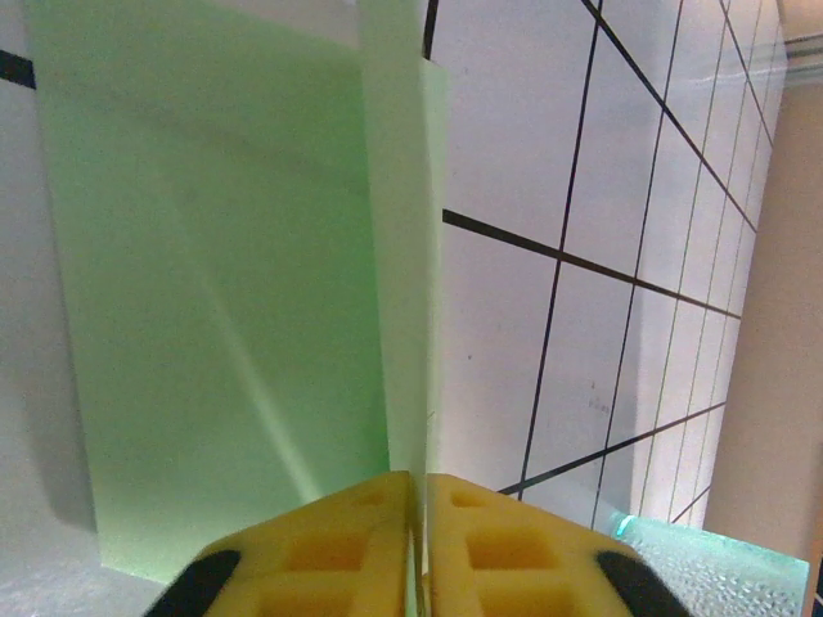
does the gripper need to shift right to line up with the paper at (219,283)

no

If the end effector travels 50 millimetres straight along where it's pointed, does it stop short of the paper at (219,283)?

no

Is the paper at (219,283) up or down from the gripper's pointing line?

up

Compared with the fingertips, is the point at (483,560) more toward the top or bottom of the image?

bottom

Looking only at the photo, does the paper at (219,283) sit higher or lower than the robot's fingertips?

higher

